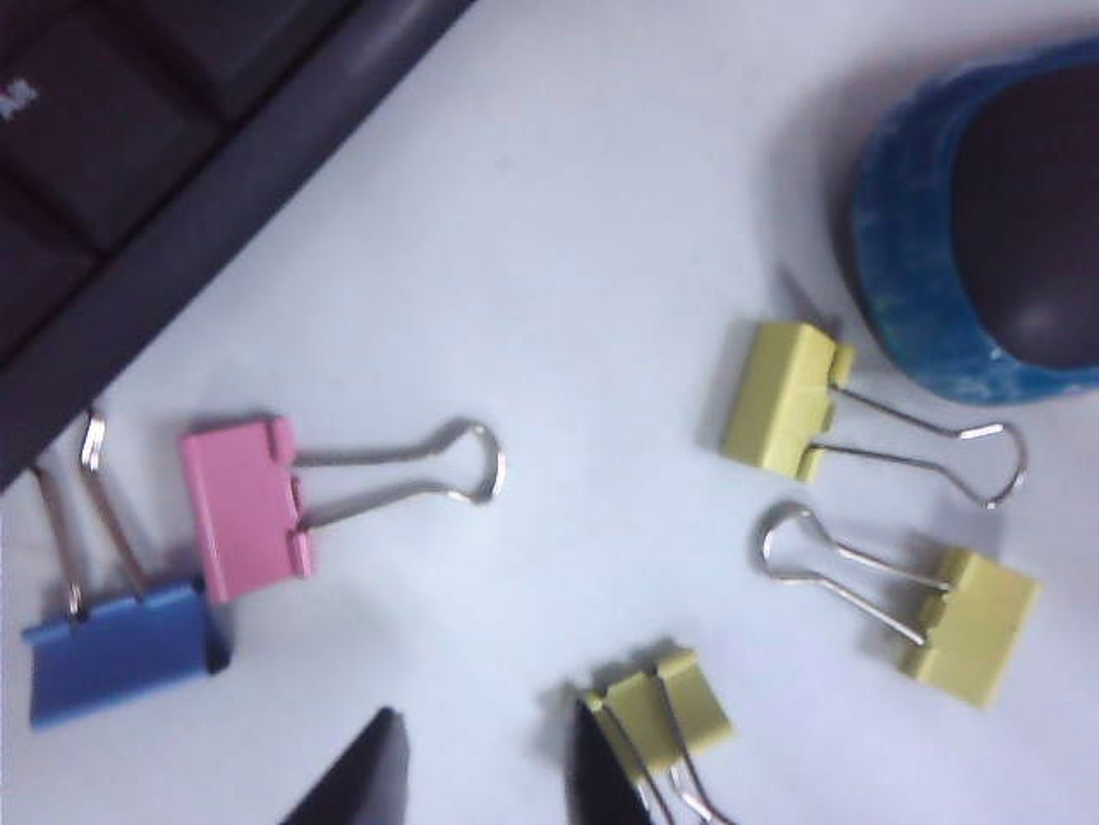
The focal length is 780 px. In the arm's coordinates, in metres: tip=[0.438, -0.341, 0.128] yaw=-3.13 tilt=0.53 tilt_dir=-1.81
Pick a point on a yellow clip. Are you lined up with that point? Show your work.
Yellow clip: at (667, 707)
Going straight down, the gripper lands at: (477, 643)
Offset right in the image ≈ 0.032 m
Offset up in the image ≈ -0.010 m
Image right, in the arm's axes = (cos(yaw), sin(yaw)) = (cos(-3.13), sin(-3.13)) = (-1.000, -0.012)
Image up, in the arm's axes = (-sin(yaw), cos(yaw)) = (0.012, -1.000)
Move = offset right * image right + offset up * image up = 0.032 * (-1.000, -0.012) + (-0.010) * (0.012, -1.000) = (-0.032, 0.010) m
Goal = tip + move = (0.438, -0.341) + (-0.032, 0.010) = (0.406, -0.331) m
Length of the move = sqrt((-0.032)^2 + 0.010^2) = 0.034 m
Lined up (within 0.02 m)? 0.034 >= 0.02, so no
